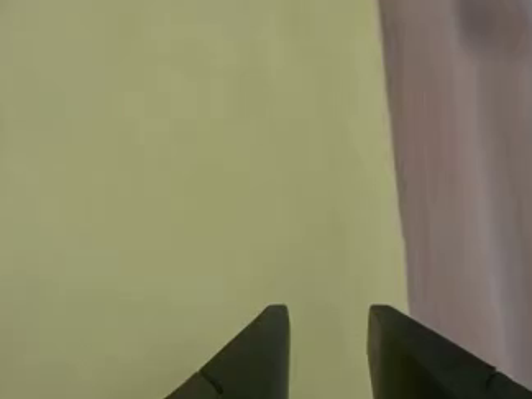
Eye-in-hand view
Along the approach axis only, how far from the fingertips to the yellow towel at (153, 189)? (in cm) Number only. 6.2
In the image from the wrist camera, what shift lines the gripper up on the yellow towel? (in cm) 4.9 to the left, 1.0 up
